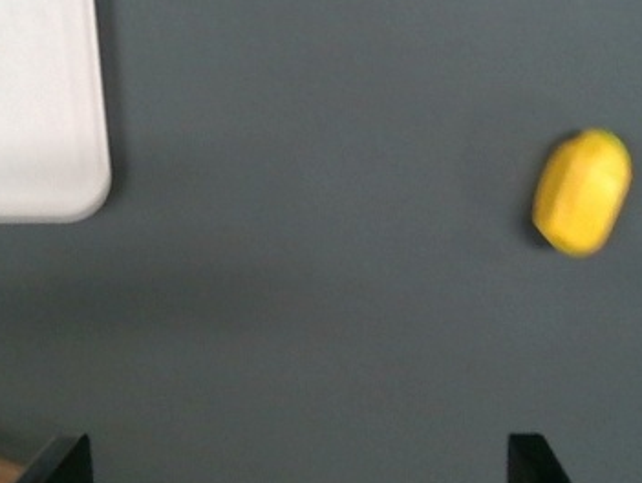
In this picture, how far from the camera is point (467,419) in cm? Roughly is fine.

That's 54 cm.

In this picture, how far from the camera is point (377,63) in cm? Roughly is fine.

That's 45 cm.

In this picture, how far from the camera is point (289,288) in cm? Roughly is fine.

That's 50 cm.

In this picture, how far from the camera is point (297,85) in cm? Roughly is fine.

That's 45 cm.

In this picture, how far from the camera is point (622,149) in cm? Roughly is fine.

That's 44 cm.

